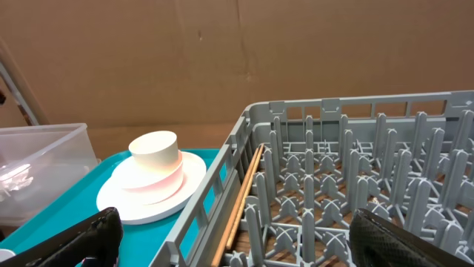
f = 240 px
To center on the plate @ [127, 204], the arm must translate left.
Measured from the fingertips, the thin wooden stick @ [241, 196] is twenty-five centimetres away.
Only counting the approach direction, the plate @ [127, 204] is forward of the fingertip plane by twenty-two centimetres.
